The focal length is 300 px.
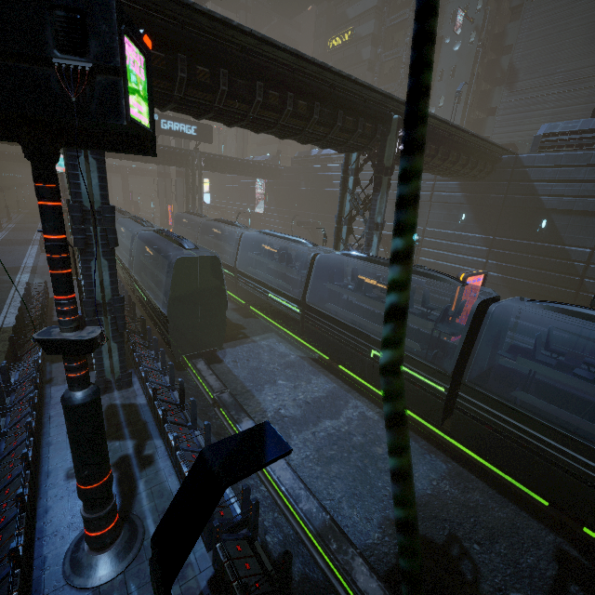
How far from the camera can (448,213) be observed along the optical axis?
87.4ft

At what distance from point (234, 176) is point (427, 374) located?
56154 mm

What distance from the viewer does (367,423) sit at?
12258 millimetres

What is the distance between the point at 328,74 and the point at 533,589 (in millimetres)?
16984

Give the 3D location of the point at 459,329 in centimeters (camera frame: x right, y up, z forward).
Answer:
(618, -122, 1134)

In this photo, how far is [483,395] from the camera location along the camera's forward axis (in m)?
9.33

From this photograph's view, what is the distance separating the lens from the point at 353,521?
8414 mm

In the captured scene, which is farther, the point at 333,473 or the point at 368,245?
the point at 368,245

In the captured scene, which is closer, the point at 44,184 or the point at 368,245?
the point at 44,184

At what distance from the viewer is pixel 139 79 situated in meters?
3.95

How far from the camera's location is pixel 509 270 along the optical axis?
23.2 meters

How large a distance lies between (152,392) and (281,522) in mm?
5733

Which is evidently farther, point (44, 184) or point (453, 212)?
point (453, 212)

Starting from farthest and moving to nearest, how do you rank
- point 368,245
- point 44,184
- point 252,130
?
point 368,245, point 252,130, point 44,184

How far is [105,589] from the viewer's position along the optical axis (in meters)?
5.69

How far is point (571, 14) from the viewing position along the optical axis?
2666cm

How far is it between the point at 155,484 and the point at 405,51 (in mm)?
51507

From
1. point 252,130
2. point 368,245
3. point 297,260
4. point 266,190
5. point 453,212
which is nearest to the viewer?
point 252,130

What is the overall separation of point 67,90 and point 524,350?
41.6ft

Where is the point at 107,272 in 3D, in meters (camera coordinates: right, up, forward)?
(-6.28, 0.81, 9.82)

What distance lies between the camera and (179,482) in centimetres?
786

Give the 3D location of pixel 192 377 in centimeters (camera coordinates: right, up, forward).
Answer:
(-491, -377, 1396)

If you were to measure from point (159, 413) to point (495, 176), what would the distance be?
90.4 ft
